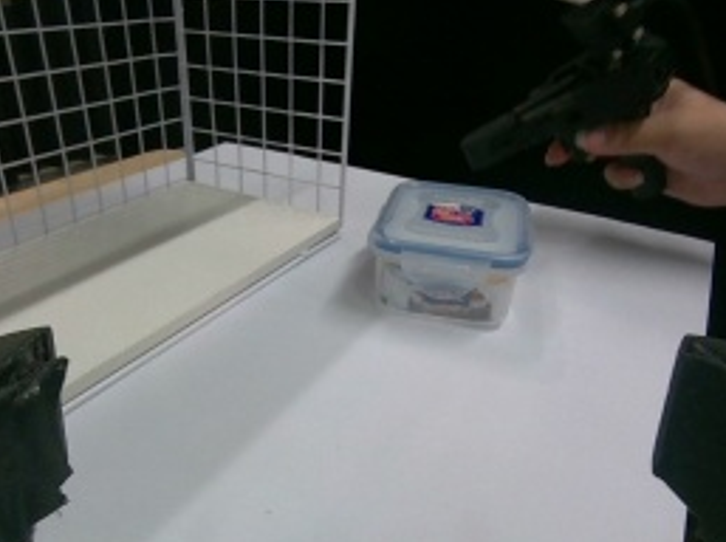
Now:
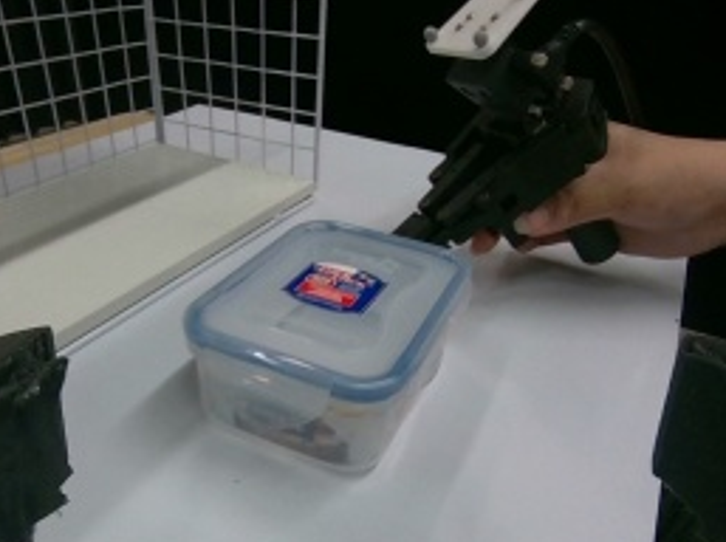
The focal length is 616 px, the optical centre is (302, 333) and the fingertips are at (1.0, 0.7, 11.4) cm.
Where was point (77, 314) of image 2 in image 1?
[101, 357]
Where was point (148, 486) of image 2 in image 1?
[180, 518]
